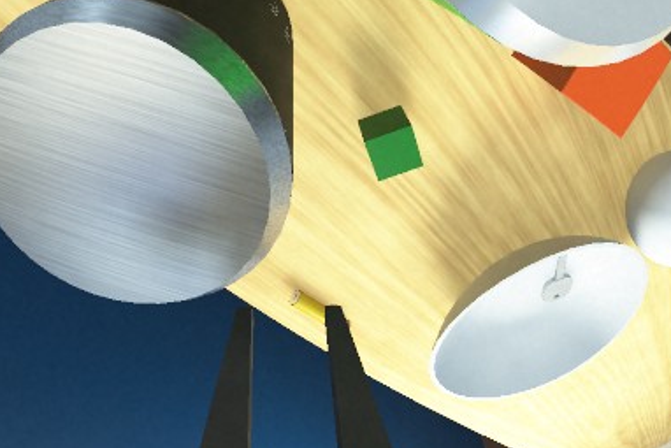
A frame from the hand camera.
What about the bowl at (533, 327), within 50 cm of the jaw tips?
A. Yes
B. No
A. Yes

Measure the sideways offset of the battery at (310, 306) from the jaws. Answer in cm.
1.5 cm to the right

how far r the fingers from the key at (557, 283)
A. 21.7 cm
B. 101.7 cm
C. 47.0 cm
A. 21.7 cm

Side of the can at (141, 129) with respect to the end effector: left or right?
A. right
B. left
B. left

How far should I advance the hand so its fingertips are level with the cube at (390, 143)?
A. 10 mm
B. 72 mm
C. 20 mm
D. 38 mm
B. 72 mm

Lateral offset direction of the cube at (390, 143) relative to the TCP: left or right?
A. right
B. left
A. right

